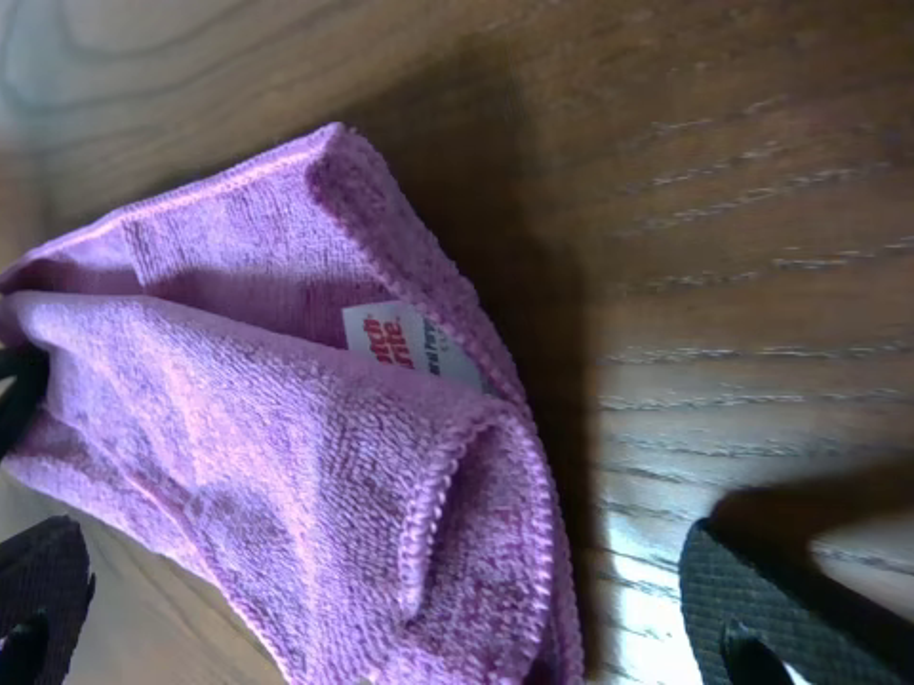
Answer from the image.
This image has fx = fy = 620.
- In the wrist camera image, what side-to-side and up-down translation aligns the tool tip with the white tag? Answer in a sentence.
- The offset is 0.3 cm to the right and 1.8 cm up.
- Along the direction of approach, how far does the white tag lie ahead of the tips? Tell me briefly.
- Approximately 4.8 cm.
